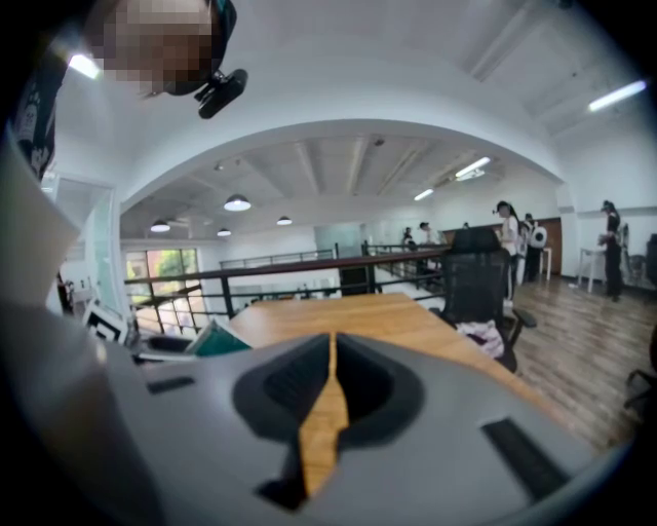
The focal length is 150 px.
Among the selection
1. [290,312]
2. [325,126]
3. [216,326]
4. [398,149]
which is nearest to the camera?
[216,326]

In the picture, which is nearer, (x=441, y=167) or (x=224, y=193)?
(x=441, y=167)

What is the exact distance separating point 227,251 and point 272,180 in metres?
4.112

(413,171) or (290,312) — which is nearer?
(290,312)

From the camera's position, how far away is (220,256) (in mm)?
6323

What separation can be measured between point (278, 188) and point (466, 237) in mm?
5803

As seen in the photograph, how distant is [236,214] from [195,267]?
300.1 cm

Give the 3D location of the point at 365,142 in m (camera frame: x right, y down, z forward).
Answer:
(0.772, -2.698, 3.074)

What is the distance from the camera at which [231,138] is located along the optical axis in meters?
1.049

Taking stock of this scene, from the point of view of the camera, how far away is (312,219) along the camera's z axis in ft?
21.541

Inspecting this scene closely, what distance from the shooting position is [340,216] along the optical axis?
21.530 ft

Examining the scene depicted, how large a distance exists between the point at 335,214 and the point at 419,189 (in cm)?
366.8

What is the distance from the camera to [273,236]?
6647mm

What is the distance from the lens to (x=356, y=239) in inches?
271.36

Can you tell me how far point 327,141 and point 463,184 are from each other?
4.694 meters

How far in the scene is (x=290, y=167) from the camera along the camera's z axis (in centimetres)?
415.3

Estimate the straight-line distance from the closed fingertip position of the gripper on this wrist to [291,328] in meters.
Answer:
0.606

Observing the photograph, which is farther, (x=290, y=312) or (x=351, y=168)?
(x=351, y=168)

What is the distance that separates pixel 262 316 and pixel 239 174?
4.789 m

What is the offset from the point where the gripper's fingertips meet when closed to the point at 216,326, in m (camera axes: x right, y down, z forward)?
(-0.182, 0.058, 0.097)

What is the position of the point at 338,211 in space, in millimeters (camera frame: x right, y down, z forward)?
(236, -2038, 6548)

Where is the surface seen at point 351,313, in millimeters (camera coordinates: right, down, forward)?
(92, 274, 728)

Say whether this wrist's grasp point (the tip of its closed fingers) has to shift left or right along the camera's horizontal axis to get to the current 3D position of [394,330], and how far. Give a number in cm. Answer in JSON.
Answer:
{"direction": "right", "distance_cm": 24.5}

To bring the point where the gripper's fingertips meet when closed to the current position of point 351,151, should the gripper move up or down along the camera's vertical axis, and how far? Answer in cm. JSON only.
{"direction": "up", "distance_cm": 293.5}

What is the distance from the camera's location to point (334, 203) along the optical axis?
653.1cm

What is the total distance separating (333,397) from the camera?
28.6 centimetres

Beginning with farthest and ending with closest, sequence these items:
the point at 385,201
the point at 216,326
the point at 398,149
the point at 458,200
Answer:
the point at 385,201 > the point at 458,200 > the point at 398,149 > the point at 216,326
